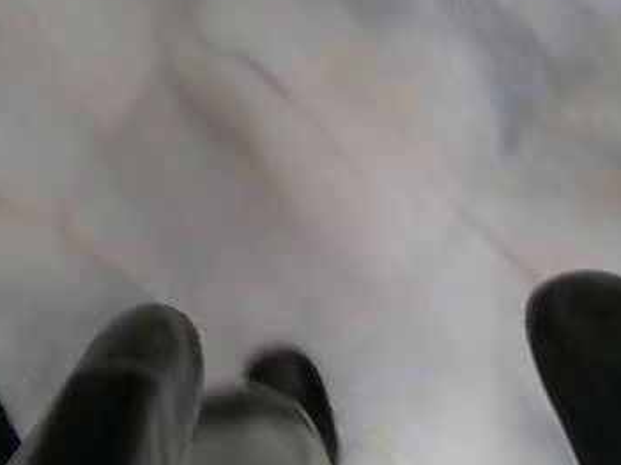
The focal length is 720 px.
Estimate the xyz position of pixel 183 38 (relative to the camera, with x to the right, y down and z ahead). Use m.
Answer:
(-0.107, -0.162, 0.603)

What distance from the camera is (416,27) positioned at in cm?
61.2

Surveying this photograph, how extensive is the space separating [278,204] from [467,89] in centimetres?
18.5

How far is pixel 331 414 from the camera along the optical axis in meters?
0.600

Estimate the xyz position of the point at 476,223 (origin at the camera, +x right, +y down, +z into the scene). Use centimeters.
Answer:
(13.9, -0.7, 61.4)

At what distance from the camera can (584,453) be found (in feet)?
0.290

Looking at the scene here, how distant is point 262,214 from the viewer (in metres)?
0.605

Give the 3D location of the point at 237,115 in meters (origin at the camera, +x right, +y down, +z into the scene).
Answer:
(-0.062, -0.097, 0.605)

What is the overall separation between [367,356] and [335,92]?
0.732ft

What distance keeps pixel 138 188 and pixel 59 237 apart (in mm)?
80

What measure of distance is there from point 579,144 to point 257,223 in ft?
0.912

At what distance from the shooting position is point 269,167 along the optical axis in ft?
1.988

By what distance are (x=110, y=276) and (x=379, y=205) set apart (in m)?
0.235

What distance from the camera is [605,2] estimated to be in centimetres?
62.1

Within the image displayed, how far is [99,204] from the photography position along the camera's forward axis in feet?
1.963

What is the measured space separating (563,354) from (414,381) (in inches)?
20.77

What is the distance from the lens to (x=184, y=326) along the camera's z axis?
9.8cm

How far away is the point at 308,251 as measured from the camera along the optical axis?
1.987ft
